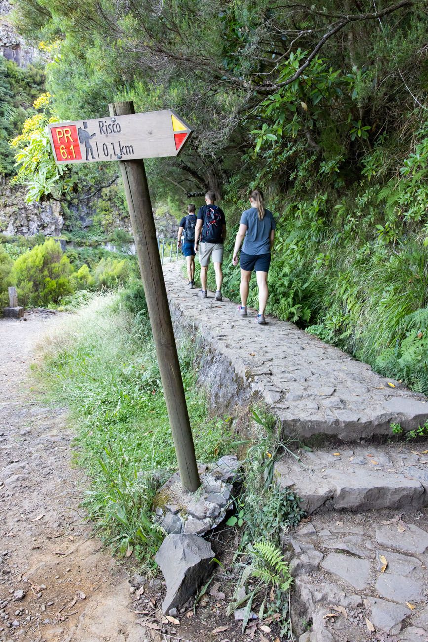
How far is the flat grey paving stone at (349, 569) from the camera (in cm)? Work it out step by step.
Edges: (326, 556), (370, 582)
True size ≈ 27.8 cm
Size in pixels = √((370 − 326)² + (582 − 556)²) = 51 px
Focal length ≈ 410 px
Distance from the camera = focal length × true size ÷ size in pixels = 410 × 27.8 ÷ 51 = 223.5 cm
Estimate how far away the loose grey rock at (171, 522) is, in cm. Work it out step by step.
Edges: (169, 511), (169, 534)
True size ≈ 16.4 cm
Size in pixels = 534 − 511 = 23 px
Distance from the camera = focal length × true size ÷ size in pixels = 410 × 16.4 ÷ 23 = 292.3 cm
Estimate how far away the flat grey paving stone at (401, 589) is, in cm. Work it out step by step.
Edges: (376, 581), (422, 595)
True size ≈ 24.9 cm
Size in pixels = √((422 − 376)² + (595 − 581)²) = 48 px
Distance from the camera = focal length × true size ÷ size in pixels = 410 × 24.9 ÷ 48 = 212.7 cm
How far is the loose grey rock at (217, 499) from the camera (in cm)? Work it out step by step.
Edges: (207, 500), (228, 498)
True size ≈ 16.2 cm
Size in pixels = √((228 − 207)² + (500 − 498)²) = 21 px
Distance from the camera = focal length × true size ÷ size in pixels = 410 × 16.2 ÷ 21 = 316.3 cm
